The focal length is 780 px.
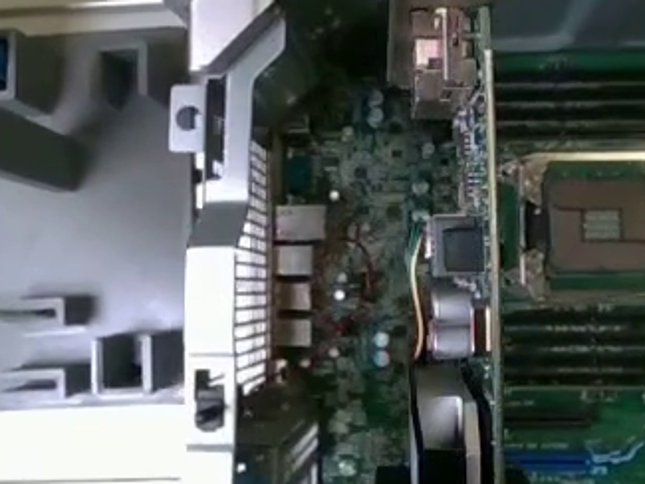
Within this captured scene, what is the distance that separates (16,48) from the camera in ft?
1.35

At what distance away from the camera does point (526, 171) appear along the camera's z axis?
0.39 metres

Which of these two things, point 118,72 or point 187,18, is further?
point 118,72

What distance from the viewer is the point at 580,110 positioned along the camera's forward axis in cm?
39.0

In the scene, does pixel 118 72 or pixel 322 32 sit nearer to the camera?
pixel 322 32

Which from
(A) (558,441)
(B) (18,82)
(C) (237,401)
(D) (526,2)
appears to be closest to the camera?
(C) (237,401)

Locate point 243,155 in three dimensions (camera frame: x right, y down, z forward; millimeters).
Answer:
(-27, -30, 276)

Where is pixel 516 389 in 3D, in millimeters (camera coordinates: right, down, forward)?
(92, 70, 366)

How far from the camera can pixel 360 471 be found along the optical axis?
1.304 ft

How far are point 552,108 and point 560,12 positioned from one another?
0.06 meters

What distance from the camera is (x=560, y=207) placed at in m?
0.39

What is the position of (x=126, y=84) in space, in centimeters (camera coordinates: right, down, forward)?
(-10.5, -8.5, 42.7)

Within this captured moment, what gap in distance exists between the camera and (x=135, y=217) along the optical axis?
1.432 feet

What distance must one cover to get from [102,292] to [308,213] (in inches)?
5.23

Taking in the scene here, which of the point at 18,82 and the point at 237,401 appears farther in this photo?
the point at 18,82

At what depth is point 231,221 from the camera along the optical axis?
0.880 ft

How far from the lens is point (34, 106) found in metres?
0.43

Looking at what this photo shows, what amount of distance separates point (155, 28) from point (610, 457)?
33.3cm

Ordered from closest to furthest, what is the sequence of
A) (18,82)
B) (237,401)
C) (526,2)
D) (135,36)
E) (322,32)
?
(237,401) < (526,2) < (322,32) < (18,82) < (135,36)

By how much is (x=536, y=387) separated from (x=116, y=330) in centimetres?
22.4

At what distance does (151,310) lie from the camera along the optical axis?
43.2 cm

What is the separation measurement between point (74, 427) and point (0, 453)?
44 millimetres

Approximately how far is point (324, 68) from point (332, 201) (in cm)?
7.2
